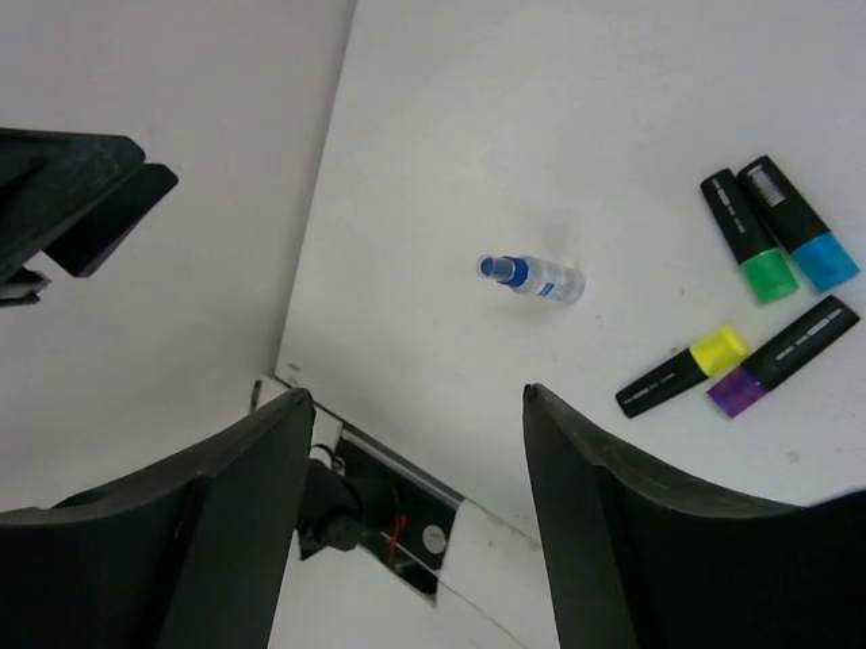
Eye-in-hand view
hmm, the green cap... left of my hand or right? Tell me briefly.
From what I can see, right.
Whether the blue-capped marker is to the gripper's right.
Yep
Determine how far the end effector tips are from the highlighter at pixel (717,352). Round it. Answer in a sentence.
Distance is 0.32 m.
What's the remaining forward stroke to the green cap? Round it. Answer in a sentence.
That'd be 0.18 m.
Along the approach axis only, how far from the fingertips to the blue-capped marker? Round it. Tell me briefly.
0.21 m from the fingertips.
